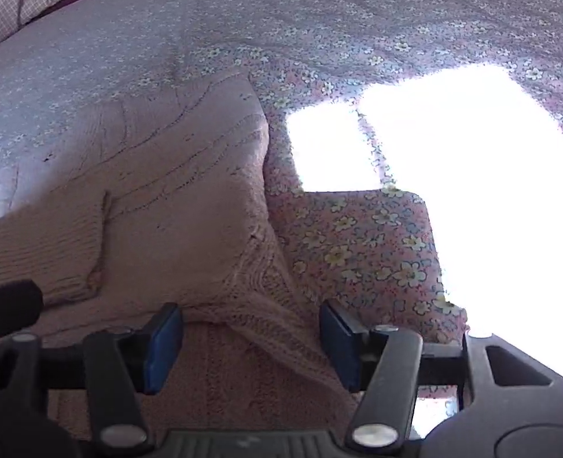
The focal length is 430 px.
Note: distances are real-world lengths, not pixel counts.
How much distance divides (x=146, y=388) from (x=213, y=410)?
6.3 cm

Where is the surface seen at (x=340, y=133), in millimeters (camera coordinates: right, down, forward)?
(33, -53, 235)

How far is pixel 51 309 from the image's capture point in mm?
186

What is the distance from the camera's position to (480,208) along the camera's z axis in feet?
0.59

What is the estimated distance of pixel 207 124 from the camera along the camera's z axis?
264mm

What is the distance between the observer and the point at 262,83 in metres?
0.29

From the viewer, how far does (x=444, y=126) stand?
0.22 m

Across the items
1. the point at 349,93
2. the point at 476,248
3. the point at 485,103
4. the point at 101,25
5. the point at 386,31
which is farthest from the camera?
the point at 101,25

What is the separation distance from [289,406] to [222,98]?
20.7 cm

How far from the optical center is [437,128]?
0.730 ft

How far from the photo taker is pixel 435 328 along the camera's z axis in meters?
0.14

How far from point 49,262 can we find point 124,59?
29.5cm

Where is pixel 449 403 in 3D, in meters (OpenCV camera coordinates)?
(0.053, 0.054, 0.119)

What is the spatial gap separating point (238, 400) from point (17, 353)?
91 mm

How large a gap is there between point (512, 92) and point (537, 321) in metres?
0.16

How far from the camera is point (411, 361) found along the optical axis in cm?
8.2

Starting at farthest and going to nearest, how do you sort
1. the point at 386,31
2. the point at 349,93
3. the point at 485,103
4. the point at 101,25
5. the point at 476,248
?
the point at 101,25 → the point at 386,31 → the point at 349,93 → the point at 485,103 → the point at 476,248

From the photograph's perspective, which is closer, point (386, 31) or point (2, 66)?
point (386, 31)

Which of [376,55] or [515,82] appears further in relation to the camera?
[376,55]

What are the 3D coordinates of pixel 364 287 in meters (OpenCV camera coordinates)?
(0.031, 0.022, 0.160)

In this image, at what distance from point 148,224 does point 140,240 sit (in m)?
0.01

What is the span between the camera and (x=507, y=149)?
0.658 ft

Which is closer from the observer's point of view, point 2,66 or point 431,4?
point 431,4
